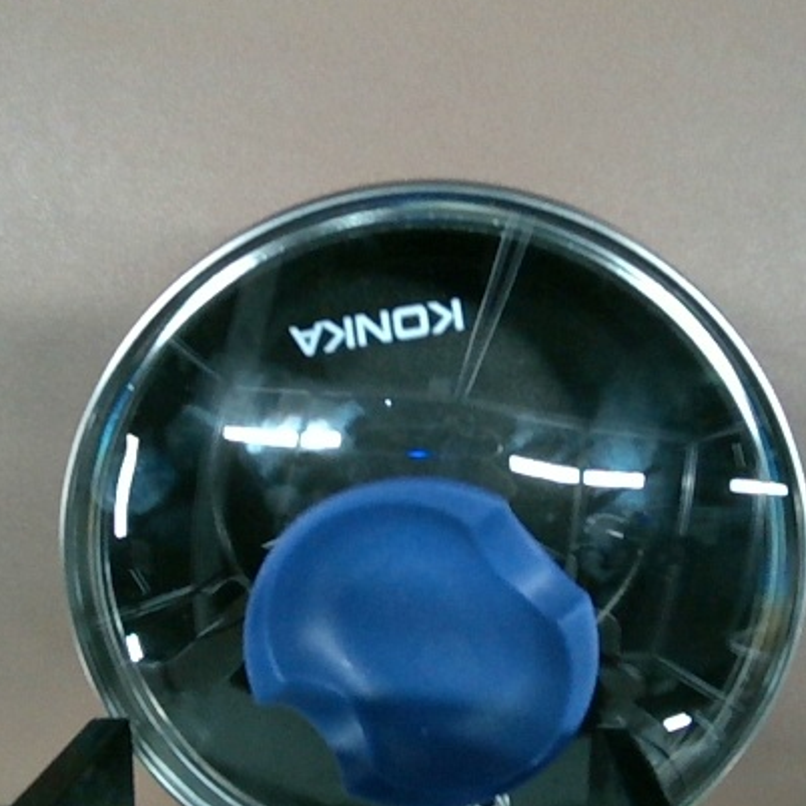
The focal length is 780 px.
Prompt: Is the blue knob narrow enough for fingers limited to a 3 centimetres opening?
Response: no

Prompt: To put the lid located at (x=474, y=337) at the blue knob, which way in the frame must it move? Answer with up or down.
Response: down

